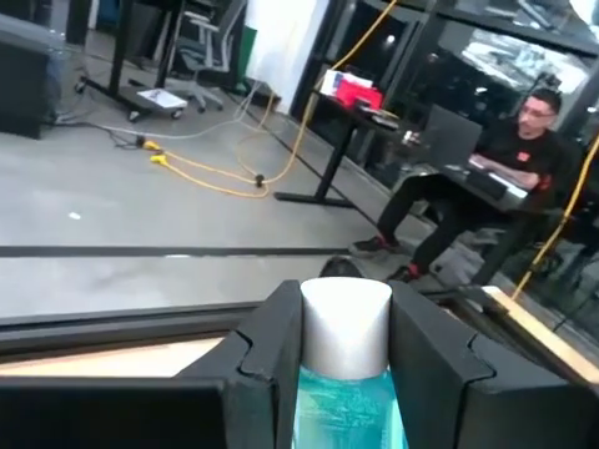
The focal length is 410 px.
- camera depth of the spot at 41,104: 224 centimeters
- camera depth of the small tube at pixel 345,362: 9 centimeters
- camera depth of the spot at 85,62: 350 centimeters
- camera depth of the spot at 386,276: 241 centimeters
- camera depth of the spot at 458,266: 280 centimeters
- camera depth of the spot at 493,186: 181 centimeters
